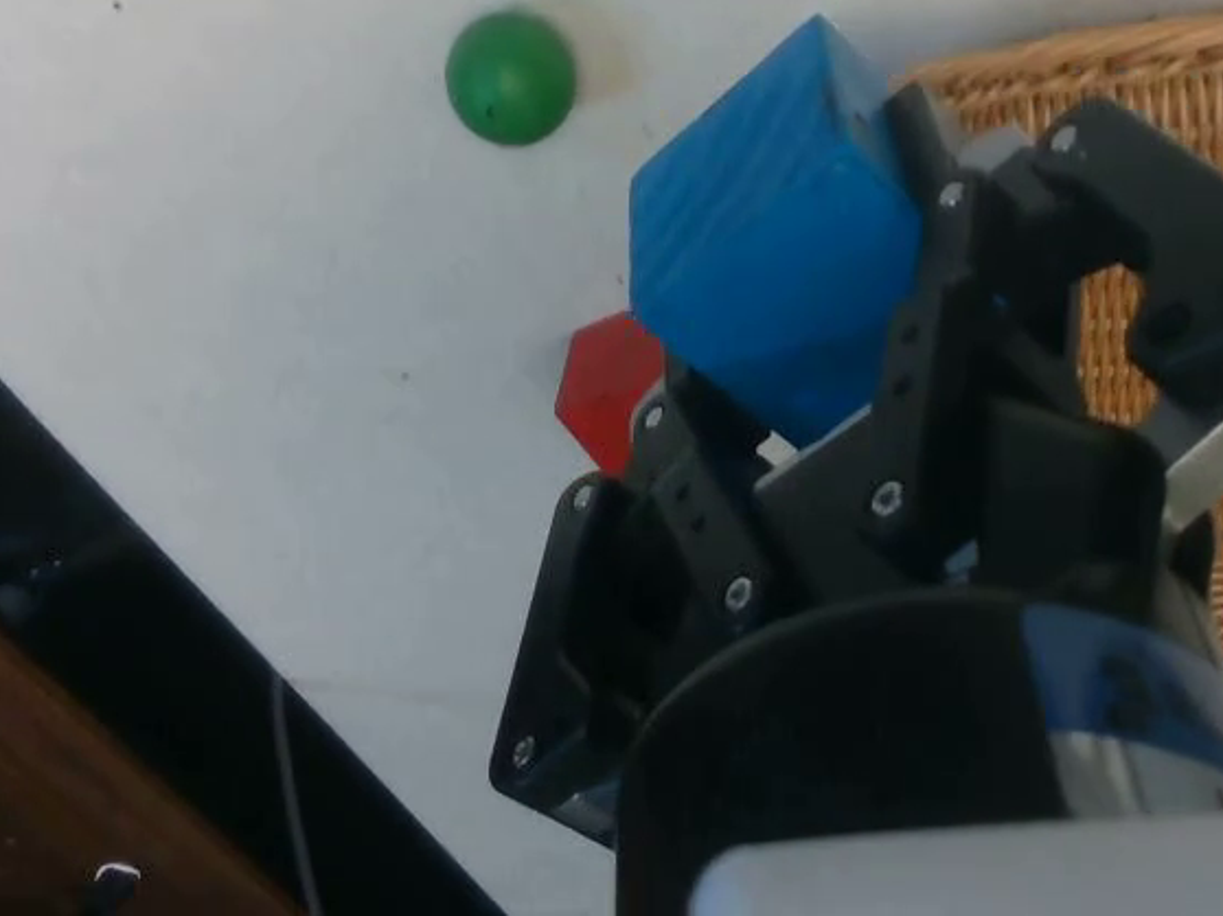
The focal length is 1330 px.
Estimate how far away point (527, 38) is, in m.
0.431
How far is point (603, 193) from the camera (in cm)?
50.2
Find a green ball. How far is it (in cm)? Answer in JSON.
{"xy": [511, 71], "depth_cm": 42.8}
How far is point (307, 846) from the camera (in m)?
0.949
